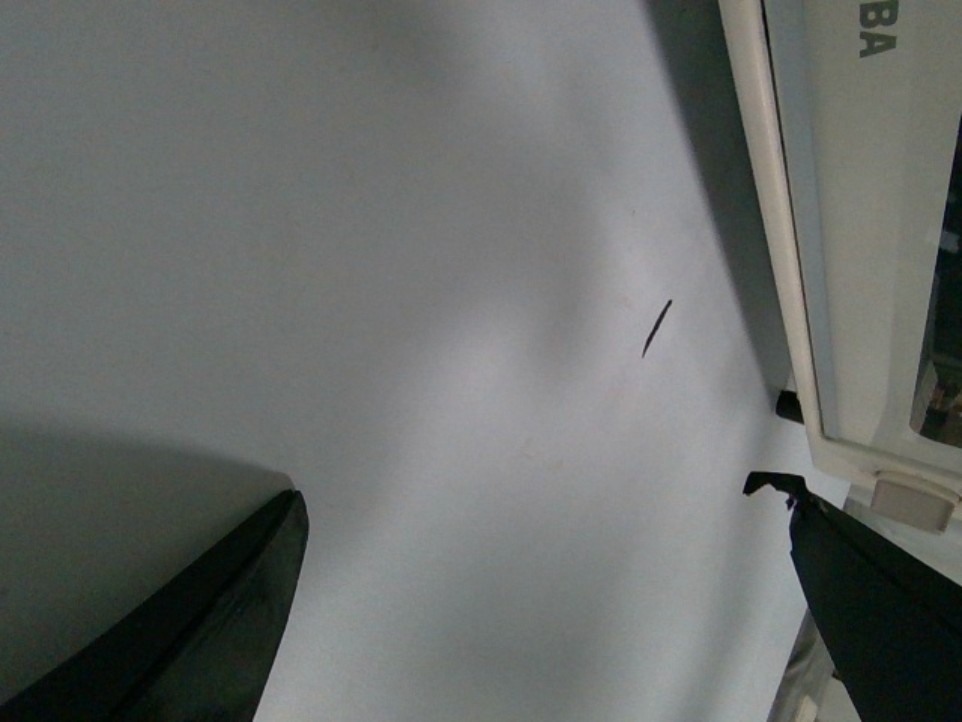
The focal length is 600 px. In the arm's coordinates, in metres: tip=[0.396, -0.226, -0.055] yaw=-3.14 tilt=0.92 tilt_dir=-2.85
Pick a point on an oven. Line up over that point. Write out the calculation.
Oven: pixel (872, 226)
Spot straight below the gripper: (411, 448)
Error right in the picture ≈ 0.108 m
Error up in the picture ≈ 0.044 m
Picture right, in the arm's axes = (cos(yaw), sin(yaw)) = (cos(-3.14), sin(-3.14)) = (-1.000, -0.002)
Picture up, in the arm's axes = (-sin(yaw), cos(yaw)) = (0.002, -1.000)
Move = error right * picture right + error up * picture up = 0.108 * (-1.000, -0.002) + 0.044 * (0.002, -1.000) = (-0.108, -0.044) m
New position = tip + move = (0.396, -0.226) + (-0.108, -0.044) = (0.288, -0.270) m
Distance to move = sqrt((-0.108)^2 + (-0.044)^2) = 0.117 m
Already lined up (within 0.02 m)? 0.117 >= 0.02, so no
